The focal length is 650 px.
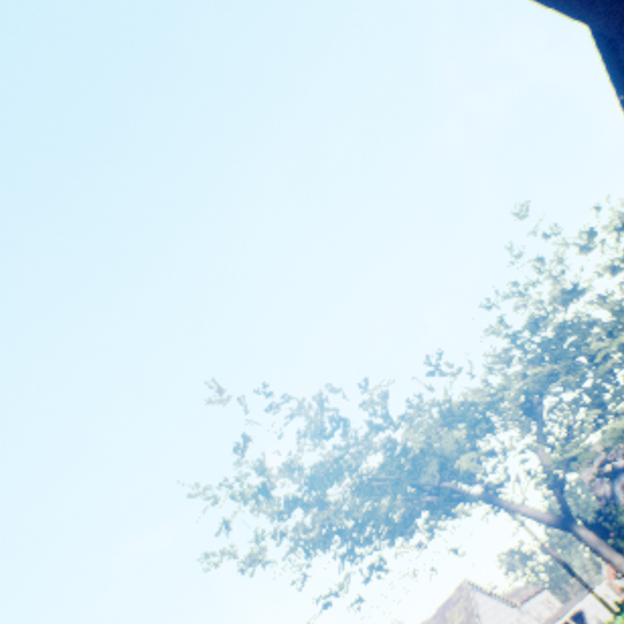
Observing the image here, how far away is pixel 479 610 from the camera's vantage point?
2141 inches

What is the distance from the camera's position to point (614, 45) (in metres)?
7.88

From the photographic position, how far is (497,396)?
20.3 metres

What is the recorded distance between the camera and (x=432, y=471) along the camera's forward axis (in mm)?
16730

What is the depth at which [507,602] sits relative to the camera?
58.8m

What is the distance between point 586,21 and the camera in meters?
6.92

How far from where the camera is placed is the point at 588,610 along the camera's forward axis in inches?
2173

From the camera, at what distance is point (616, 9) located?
6.21m

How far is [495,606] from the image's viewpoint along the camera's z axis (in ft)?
186
